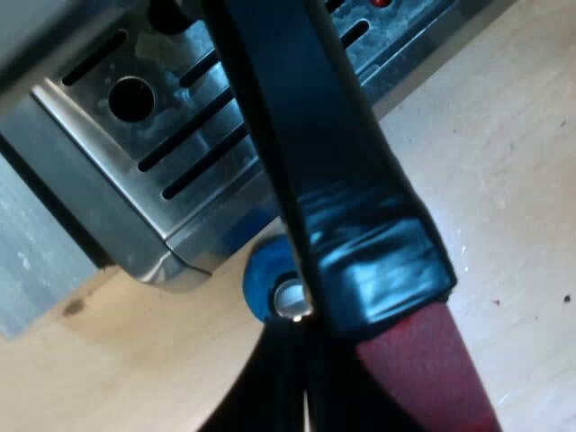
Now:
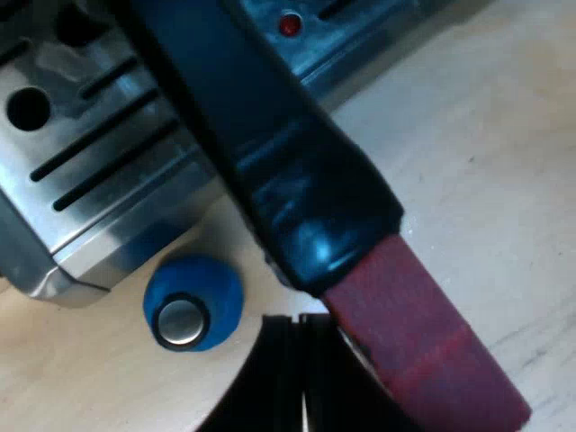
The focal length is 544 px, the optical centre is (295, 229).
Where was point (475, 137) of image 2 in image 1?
[566, 99]
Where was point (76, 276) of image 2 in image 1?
[187, 261]
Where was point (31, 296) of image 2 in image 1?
[143, 281]
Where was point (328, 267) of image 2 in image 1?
moved
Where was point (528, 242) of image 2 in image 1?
out of view
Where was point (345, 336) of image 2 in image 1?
on the gripper
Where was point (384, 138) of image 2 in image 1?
[471, 106]
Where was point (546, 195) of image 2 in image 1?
out of view
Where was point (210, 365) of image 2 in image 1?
hidden
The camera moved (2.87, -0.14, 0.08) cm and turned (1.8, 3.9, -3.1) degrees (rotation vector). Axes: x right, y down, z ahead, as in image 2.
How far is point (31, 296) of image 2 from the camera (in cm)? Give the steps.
Match in image 1: (143, 281)
Lens distortion: small
Corrected for the turn = (143, 281) rotated by (-1.8, -3.9, 3.1) degrees = (99, 290)
Disparity in x = 99 - 31 = 68 px
Pixels from centre = 99 - 295 = -196 px
Depth = (focal length · move right - pixels from centre · move ahead) / disparity = (544 · 2.87 - (-196) · 0.08) / 68 = (1561.28 - (-15.68)) / 68 = 1576.96 / 68 = 23.2 cm
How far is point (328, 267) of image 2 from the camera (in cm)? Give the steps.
Match in image 1: it moved, so can't triangulate
Depth by eye ≈ 10.2 cm
